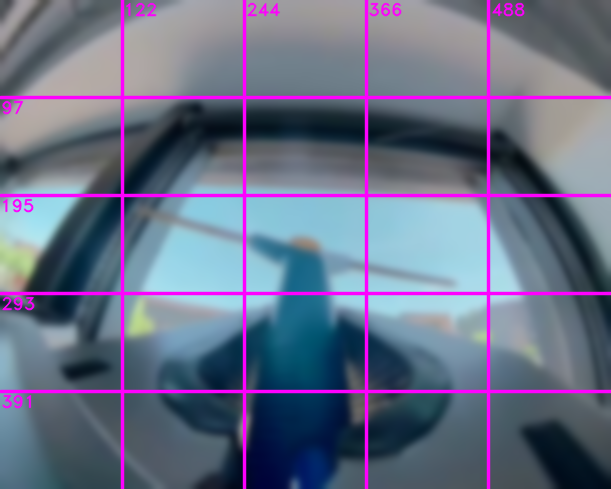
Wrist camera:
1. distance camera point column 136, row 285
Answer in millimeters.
Point column 136, row 285 is at a depth of 248 mm.
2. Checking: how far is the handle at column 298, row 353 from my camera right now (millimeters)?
Seen from the camera, the handle at column 298, row 353 lies at a depth of 85 mm.
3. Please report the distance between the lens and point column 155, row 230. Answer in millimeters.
The estimated depth of point column 155, row 230 from the camera is 280 mm.
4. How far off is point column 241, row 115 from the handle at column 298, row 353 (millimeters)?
The vector from the handle at column 298, row 353 to point column 241, row 115 has a length of 425 mm.
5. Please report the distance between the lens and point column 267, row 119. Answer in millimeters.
The distance between the lens and point column 267, row 119 is 340 mm.
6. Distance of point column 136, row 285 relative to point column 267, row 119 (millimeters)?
The estimated distance from point column 136, row 285 to point column 267, row 119 is 377 mm.
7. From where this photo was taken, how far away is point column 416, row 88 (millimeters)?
The distance between the lens and point column 416, row 88 is 339 mm.
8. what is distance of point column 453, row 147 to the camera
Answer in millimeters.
The scene depth at point column 453, row 147 is 344 mm.
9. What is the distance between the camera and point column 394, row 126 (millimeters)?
Point column 394, row 126 lies at roughly 339 mm from the camera.
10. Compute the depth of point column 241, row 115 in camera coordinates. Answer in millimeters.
From where the picture was taken, point column 241, row 115 is about 341 mm away.
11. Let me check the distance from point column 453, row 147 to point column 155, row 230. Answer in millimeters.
A straight line from point column 453, row 147 to point column 155, row 230 would be 617 mm long.
